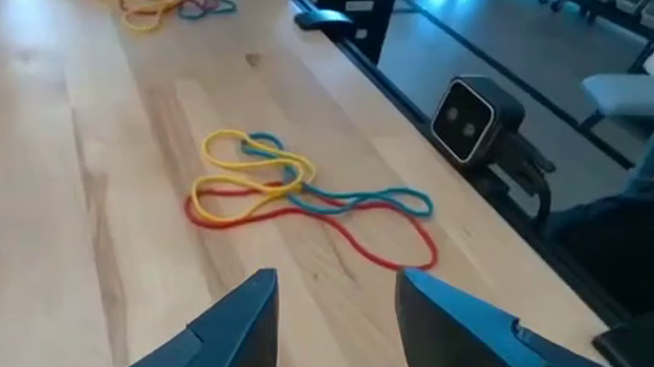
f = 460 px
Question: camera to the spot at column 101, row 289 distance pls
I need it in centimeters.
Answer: I'd estimate 20.5 cm.

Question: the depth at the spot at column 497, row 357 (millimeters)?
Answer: Close to 64 mm.

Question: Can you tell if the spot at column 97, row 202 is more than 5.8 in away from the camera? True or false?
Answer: true

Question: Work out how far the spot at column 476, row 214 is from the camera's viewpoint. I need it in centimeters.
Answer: That's 29.0 cm.

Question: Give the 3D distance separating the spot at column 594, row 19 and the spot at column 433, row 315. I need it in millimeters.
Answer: It comes to 3836 mm.

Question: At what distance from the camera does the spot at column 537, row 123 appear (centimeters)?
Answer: Somewhere near 211.4 cm.

